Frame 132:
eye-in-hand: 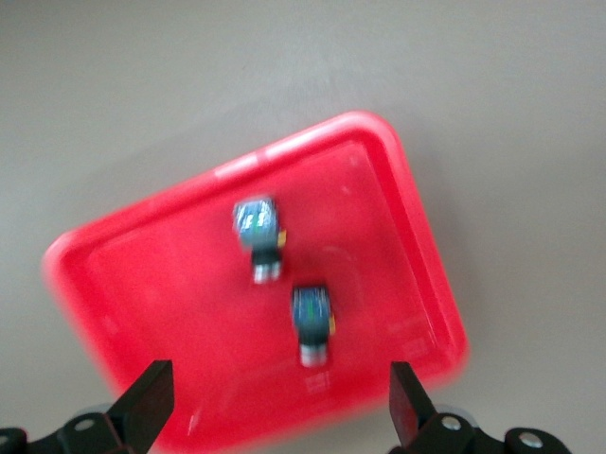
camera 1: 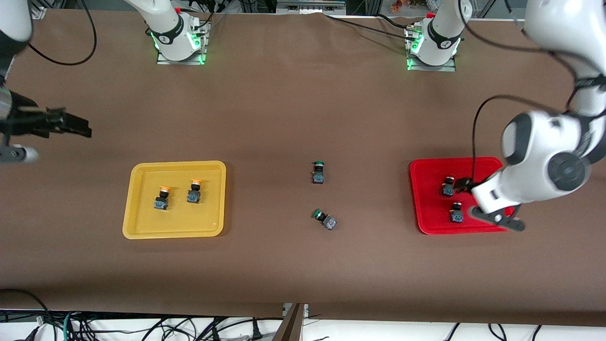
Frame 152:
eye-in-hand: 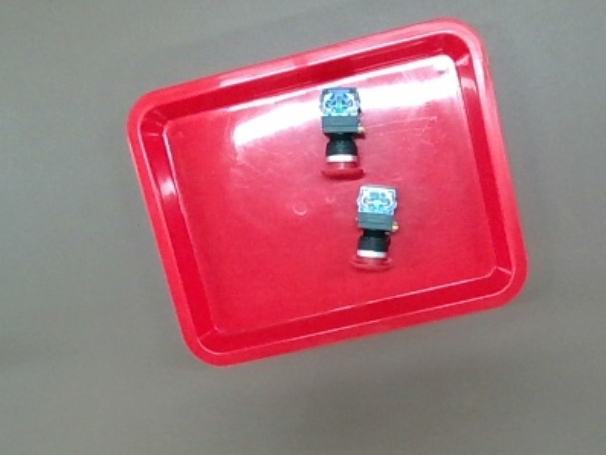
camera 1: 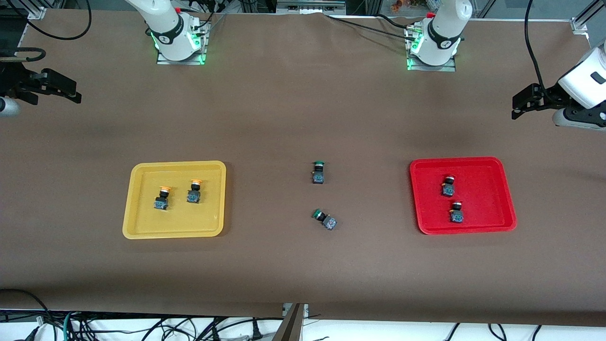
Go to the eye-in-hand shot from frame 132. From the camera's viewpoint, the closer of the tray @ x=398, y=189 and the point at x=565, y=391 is the tray @ x=398, y=189.
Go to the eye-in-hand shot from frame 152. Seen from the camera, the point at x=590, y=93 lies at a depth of fifty-four centimetres.
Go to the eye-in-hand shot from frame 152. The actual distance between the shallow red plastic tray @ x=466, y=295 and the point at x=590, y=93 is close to twenty-two centimetres.
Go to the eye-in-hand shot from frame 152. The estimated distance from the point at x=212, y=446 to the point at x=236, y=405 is five centimetres.
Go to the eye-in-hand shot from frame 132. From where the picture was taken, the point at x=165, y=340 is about thirty-eight centimetres away.
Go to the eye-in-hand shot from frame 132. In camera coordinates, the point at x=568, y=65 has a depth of thirty-one centimetres.
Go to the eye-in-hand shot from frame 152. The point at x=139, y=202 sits sixty centimetres from the camera.
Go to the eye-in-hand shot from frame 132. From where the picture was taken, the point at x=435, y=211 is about thirty-four centimetres away.
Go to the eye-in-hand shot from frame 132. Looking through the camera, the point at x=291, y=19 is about thirty-one centimetres away.
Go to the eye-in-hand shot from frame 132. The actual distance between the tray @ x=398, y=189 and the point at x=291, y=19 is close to seventeen centimetres.
